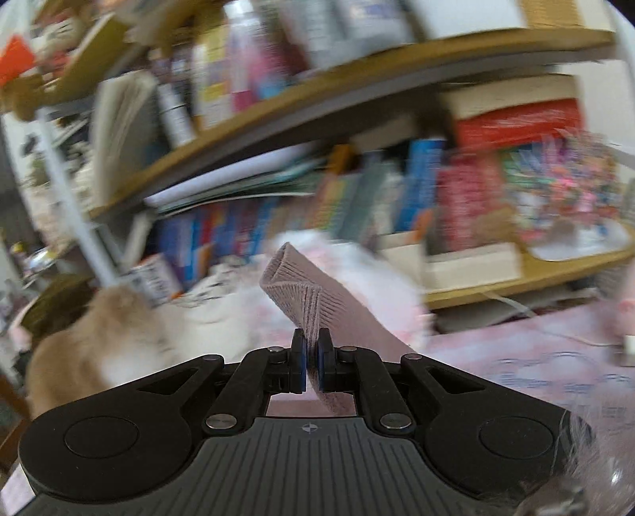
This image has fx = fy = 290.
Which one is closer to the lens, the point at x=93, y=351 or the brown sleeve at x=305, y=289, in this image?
the brown sleeve at x=305, y=289

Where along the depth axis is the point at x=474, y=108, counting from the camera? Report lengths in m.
0.279m

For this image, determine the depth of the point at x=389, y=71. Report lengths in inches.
10.1in

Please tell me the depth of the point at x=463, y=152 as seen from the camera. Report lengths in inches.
12.5in

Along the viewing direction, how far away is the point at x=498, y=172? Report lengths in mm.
301mm

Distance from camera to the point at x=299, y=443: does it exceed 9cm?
no

